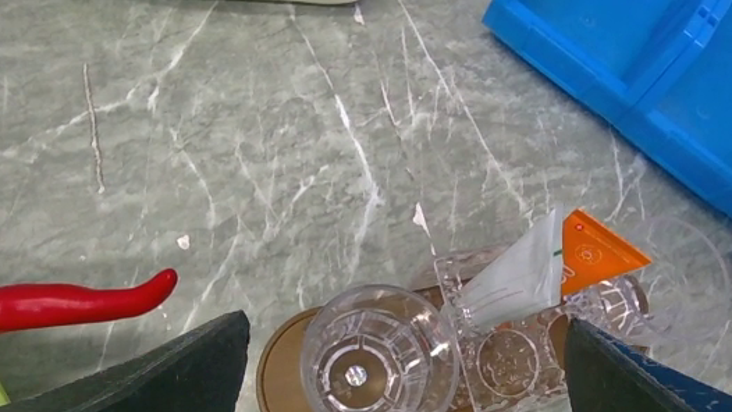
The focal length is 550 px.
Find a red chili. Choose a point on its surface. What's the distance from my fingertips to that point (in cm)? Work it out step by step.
Where the fingertips would meet: at (405, 330), depth ≈ 14.9 cm
Red chili: at (13, 306), depth ≈ 24.1 cm
Forward = object depth - fingertip depth = 24.1 - 14.9 = 9.2 cm
Right of the fingertips ≈ -17.9 cm
Down from the fingertips ≈ 0.1 cm
Total distance = √(forward² + right² + down²) = √(9.2² + (-17.9)² + 0.1²) = 20.1 cm
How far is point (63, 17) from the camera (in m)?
0.410
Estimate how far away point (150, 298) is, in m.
0.247
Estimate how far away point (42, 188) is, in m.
0.371
